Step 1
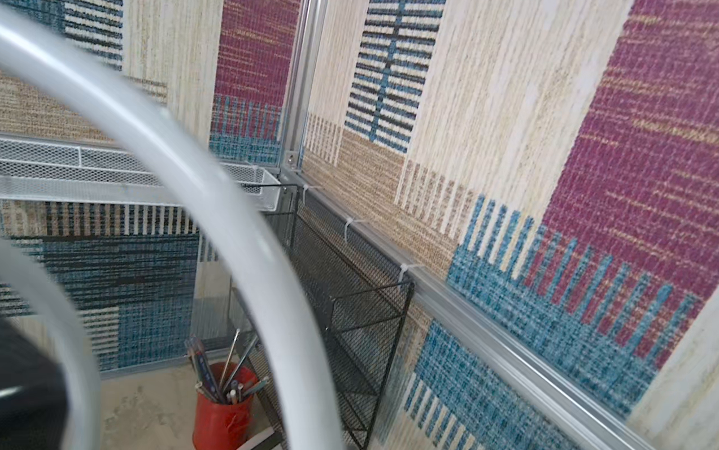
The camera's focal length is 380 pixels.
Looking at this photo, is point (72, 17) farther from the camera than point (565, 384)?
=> Yes.
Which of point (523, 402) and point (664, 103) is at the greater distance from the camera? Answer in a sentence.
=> Of point (523, 402) and point (664, 103), the one with the larger depth is point (523, 402).
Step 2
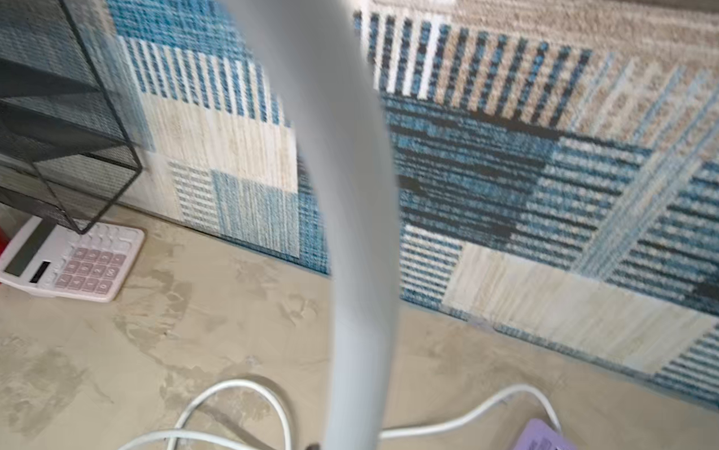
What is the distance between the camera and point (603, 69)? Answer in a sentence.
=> The distance from the camera to point (603, 69) is 12.1 inches.
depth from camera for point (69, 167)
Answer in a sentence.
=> Seen from the camera, point (69, 167) lies at a depth of 22.1 inches.
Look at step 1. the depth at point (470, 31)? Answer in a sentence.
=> Judging by eye, point (470, 31) is 17.6 inches from the camera.
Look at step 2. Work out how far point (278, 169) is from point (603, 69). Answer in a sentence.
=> The estimated distance from point (603, 69) to point (278, 169) is 13.0 inches.
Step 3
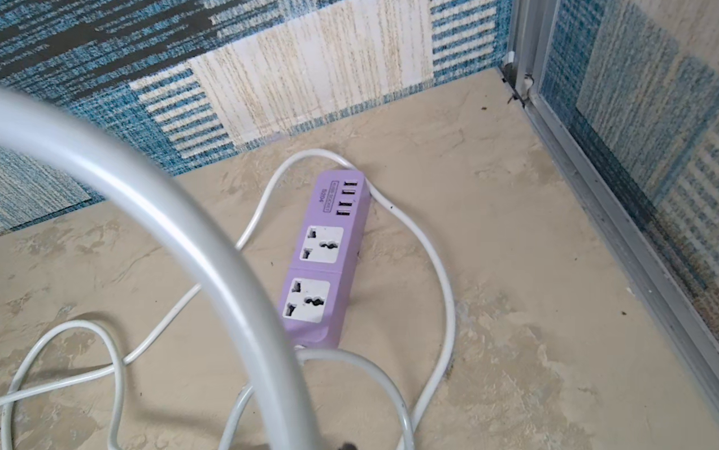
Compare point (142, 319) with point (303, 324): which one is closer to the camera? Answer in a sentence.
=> Between point (142, 319) and point (303, 324), the one closer to the camera is point (303, 324).
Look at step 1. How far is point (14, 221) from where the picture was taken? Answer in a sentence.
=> The distance between the camera and point (14, 221) comes out to 22.0 inches.
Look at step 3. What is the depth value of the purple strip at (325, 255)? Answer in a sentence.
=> Looking through the camera, the purple strip at (325, 255) is about 12.7 inches away.
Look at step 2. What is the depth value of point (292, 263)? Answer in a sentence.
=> The camera sees point (292, 263) at a depth of 22.5 inches.
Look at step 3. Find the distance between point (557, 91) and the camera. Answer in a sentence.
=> From where the picture was taken, point (557, 91) is about 17.5 inches away.
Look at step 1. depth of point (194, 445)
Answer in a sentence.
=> Relative to the camera, point (194, 445) sits at a depth of 23.3 inches.
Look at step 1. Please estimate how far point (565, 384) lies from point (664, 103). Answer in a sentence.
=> The segment joining point (565, 384) and point (664, 103) has a length of 9.0 inches.
